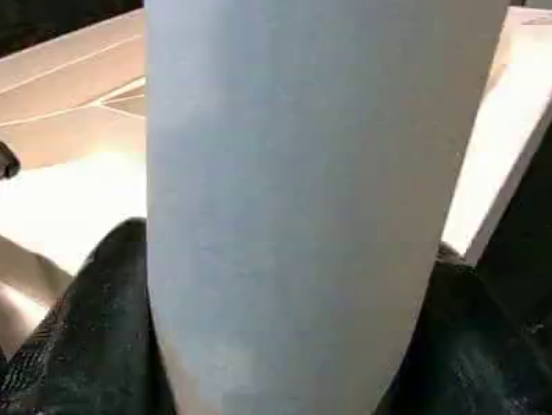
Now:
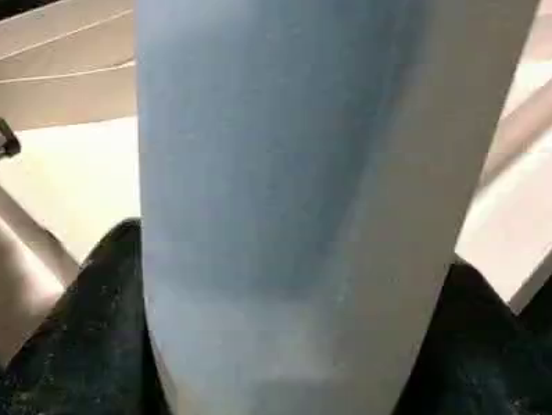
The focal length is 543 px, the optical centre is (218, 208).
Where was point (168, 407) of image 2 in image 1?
on the gripper
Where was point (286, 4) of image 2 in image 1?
out of view
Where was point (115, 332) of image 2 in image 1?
on the gripper
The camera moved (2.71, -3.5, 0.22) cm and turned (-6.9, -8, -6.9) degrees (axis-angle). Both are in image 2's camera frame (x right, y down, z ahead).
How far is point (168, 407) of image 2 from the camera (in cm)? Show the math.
Match in image 1: it moves with the camera, so can't triangulate
Depth ≈ 7.1 cm
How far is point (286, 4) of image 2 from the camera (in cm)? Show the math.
Match in image 1: out of view, so can't triangulate
Depth ≈ 4.5 cm
